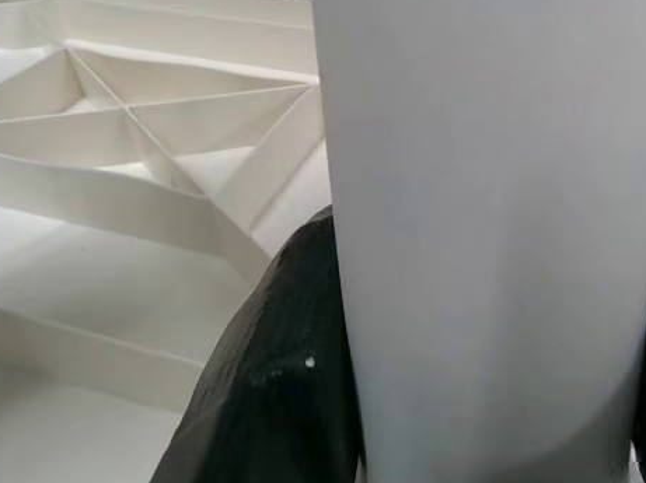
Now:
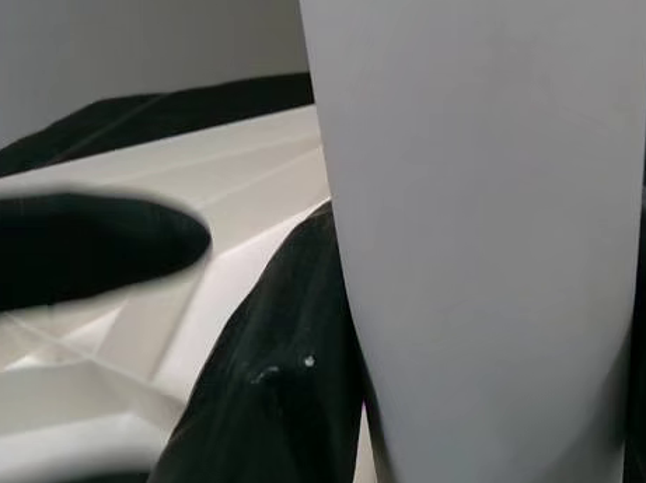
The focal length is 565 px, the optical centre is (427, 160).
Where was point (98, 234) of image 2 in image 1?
hidden
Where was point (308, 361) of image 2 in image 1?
on the gripper
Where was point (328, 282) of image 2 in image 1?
on the gripper
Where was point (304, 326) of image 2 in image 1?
on the gripper
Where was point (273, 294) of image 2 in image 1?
on the gripper
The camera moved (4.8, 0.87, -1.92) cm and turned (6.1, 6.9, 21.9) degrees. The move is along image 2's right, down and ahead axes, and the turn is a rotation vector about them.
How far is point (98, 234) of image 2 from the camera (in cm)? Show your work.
Match in image 1: hidden, so can't triangulate
Depth by eye ~ 12.5 cm
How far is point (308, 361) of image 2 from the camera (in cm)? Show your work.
Match in image 1: it moves with the camera, so can't triangulate
Depth by eye ~ 5.7 cm
